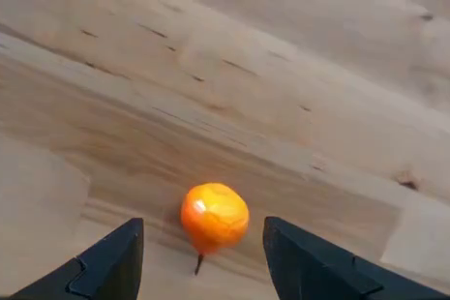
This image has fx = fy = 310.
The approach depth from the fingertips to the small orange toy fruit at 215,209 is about 1.3 in.
